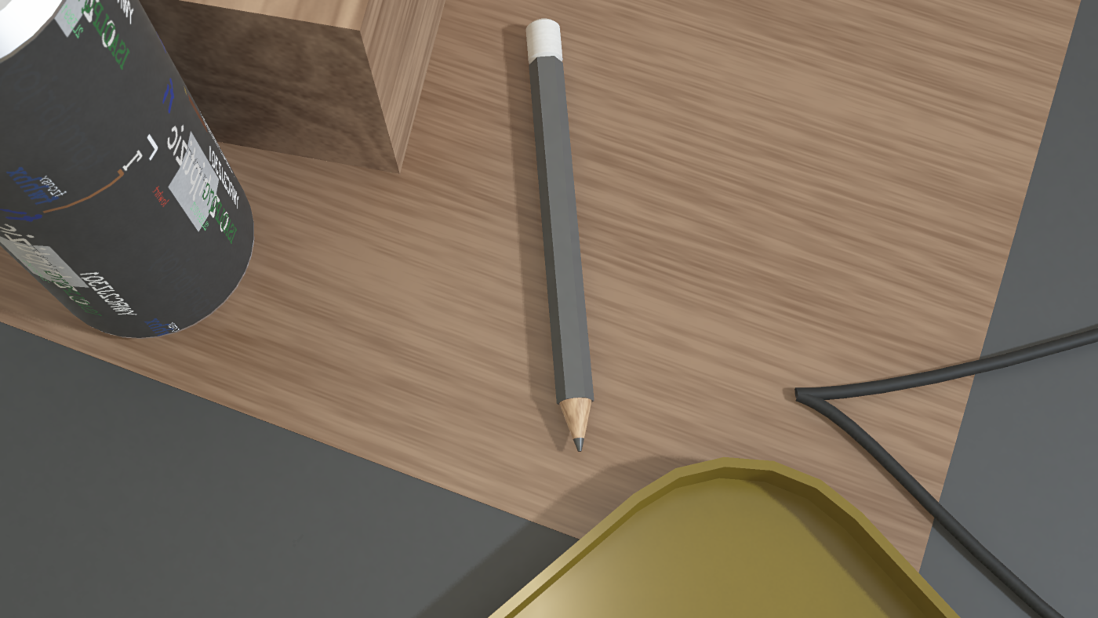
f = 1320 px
Operator: Check: the pencil seen at (560, 227) nearer than 10 centimetres to camera? Write 1 for yes and 0 for no.
Robot: 0
Operator: I'd like the distance from the camera to the point at (396, 9). No need to be exact. Reply in plain English.
Robot: The camera is 31 centimetres from the point at (396, 9).
Operator: Need depth of the point at (652, 52) from the camera. No need to be exact. Reply in plain English.
Robot: Maybe 36 centimetres.
Operator: depth from camera for the point at (532, 348)
No need to be exact. Reply in plain English.
Robot: It's about 33 centimetres away.
Operator: Distance, the point at (329, 87) to the point at (565, 205)? No need to be exact. Reply in plain English.
Robot: My estimate is 7 centimetres.
Operator: What's the distance from my viewpoint to the point at (329, 87)? No need to be exact. Reply in plain English.
Robot: Looks like 31 centimetres.
Operator: How far is the pencil seen at (560, 227) from the point at (620, 530)? No need to be exact. Reply in plain English.
Robot: Close to 8 centimetres.
Operator: From where this photo was taken, how far away is the point at (620, 530)? No need to be exact. Reply in plain English.
Robot: That's 31 centimetres.
